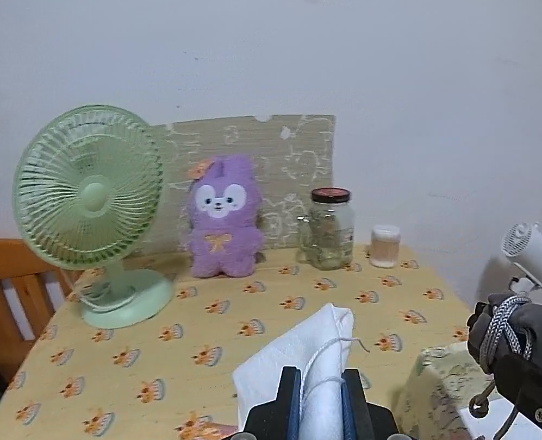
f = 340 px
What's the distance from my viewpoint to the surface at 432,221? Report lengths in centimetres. Roughly 71.5 cm.
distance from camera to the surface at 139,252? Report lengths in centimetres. Roughly 69.2 cm.
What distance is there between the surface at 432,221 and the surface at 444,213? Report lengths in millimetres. Roughly 37 mm.
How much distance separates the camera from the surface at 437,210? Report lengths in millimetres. Roughly 708 mm.
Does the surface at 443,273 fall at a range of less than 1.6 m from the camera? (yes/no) Yes.
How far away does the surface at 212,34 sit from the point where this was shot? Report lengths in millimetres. Roughly 577 mm.
